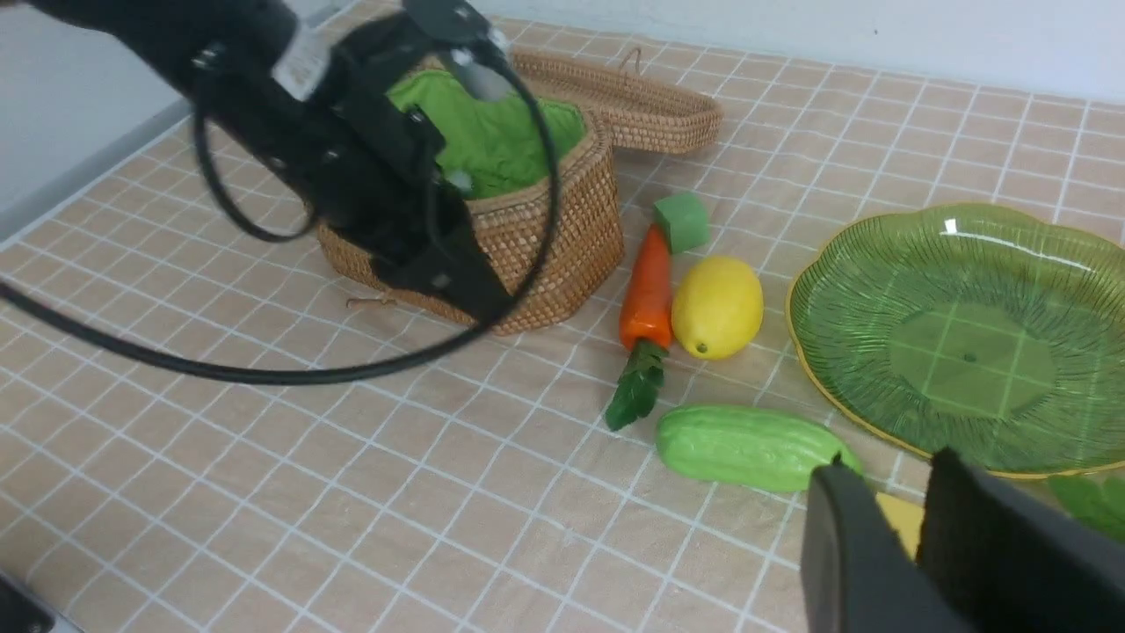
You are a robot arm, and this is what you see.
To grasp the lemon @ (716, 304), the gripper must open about 6.5 cm.
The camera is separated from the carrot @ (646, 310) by 59.0 cm.
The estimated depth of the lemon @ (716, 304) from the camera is 55.8 cm.
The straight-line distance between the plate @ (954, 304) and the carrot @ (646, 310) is 23.5 cm.
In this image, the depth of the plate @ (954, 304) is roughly 60.6 cm.
